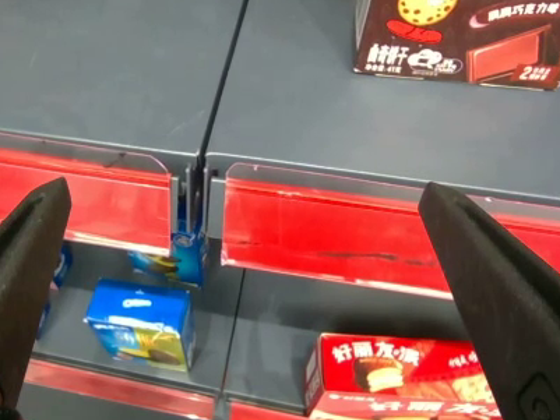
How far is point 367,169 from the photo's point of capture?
0.19 meters

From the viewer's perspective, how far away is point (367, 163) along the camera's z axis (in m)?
0.19

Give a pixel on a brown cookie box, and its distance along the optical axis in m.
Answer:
(469,21), 0.198 m

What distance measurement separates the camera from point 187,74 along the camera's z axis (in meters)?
0.22

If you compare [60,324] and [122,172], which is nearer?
[122,172]

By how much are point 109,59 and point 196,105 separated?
5.8 cm

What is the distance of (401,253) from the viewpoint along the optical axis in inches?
7.70

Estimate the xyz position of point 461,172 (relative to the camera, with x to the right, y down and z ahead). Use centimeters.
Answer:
(7.2, -1.5, 19.5)

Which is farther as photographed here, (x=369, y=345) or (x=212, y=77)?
(x=369, y=345)

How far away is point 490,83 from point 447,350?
0.32m

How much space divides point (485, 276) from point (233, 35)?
187 mm

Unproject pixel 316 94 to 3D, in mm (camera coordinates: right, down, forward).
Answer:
(16, -54, 216)

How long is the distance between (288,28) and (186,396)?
443mm

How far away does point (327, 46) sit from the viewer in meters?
0.24

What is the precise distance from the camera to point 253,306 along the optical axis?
59.6cm

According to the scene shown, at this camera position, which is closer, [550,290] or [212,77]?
[550,290]

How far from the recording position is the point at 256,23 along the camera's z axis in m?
0.24

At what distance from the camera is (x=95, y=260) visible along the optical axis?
0.61 metres
